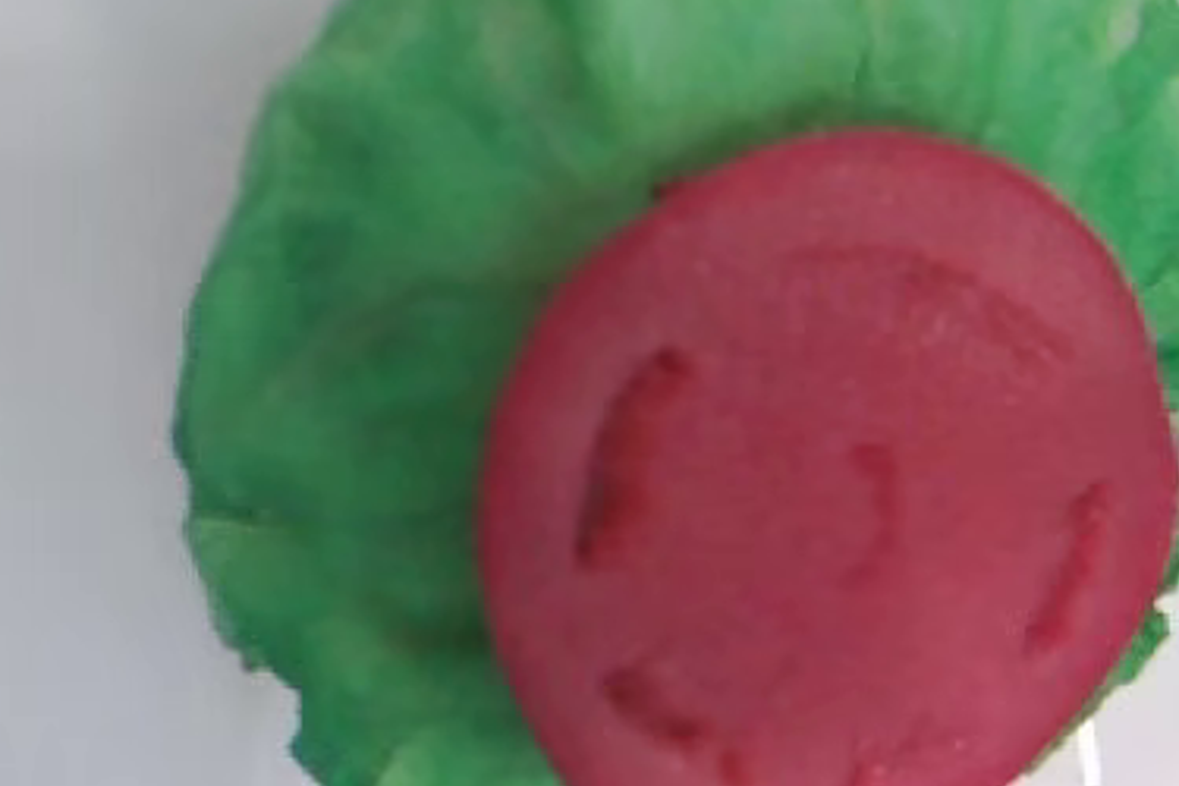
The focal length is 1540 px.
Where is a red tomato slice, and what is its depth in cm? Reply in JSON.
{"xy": [834, 495], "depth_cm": 15.7}
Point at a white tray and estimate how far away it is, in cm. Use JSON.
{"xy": [48, 510], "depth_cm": 15.7}
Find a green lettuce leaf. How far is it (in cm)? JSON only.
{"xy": [394, 293], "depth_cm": 14.3}
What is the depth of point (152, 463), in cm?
15.9
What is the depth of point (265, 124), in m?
0.134
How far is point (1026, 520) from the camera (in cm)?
16.5
